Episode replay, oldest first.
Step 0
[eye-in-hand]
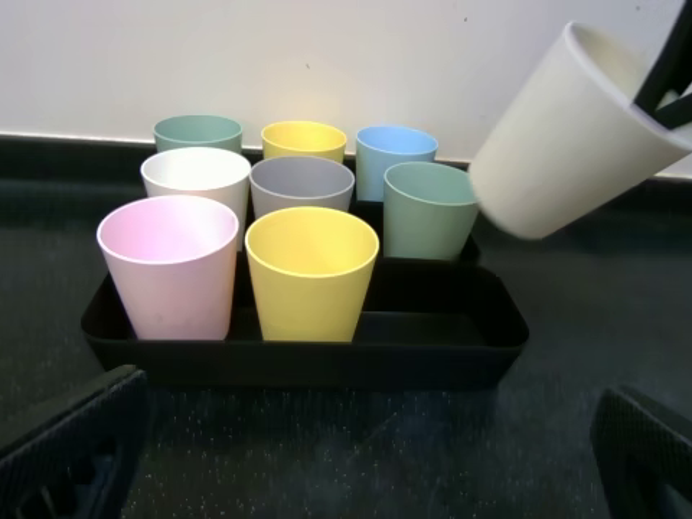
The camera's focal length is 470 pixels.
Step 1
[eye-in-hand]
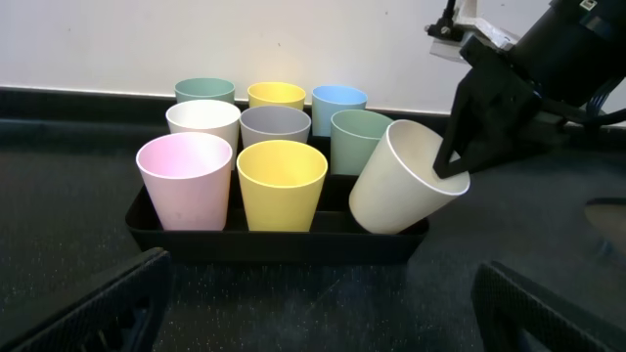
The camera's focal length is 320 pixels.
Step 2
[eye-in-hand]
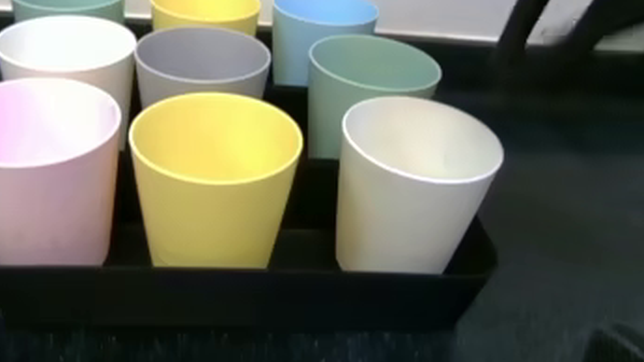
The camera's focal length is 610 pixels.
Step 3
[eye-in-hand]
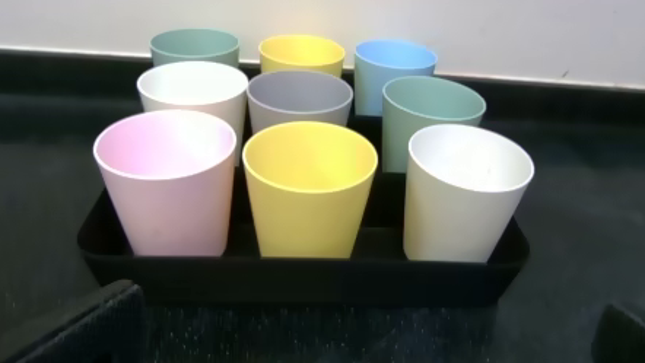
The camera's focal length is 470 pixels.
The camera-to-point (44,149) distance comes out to 41.4 cm.
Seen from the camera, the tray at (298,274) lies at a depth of 26.9 cm.
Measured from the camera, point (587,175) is 43.6 cm away.
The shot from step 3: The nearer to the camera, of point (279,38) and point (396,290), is point (396,290).
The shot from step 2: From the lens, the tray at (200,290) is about 26.4 cm away.
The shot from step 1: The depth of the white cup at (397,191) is 23.9 cm.
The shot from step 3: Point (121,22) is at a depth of 46.7 cm.
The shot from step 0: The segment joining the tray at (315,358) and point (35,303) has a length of 21.3 cm.
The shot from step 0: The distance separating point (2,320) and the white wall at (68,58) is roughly 26.0 cm.
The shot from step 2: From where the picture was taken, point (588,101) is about 55.9 cm away.
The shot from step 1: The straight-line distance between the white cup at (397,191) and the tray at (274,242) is 10.9 cm.
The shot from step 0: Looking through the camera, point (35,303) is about 32.9 cm away.
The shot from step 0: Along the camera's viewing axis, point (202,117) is 41.8 cm out.
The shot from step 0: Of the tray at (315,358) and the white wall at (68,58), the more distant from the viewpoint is the white wall.
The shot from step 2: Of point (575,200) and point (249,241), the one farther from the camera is point (575,200).
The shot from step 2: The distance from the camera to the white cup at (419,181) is 25.3 cm.
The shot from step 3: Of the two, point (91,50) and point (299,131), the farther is point (91,50).
